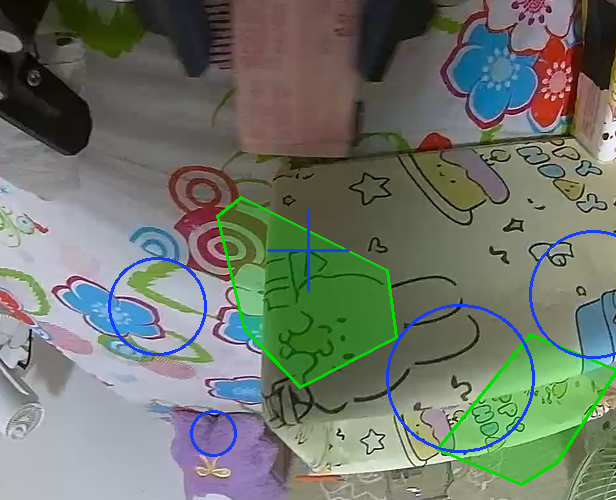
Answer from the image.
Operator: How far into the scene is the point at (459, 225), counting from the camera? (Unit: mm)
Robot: 115mm
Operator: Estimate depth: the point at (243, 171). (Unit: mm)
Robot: 153mm
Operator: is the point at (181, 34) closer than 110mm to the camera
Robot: Yes
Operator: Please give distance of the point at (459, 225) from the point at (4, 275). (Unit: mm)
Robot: 285mm
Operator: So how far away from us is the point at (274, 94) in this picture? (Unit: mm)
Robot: 119mm
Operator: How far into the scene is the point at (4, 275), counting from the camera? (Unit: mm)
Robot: 226mm
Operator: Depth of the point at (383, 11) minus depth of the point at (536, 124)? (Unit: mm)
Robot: -57mm
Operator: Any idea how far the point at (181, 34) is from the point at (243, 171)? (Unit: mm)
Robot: 73mm
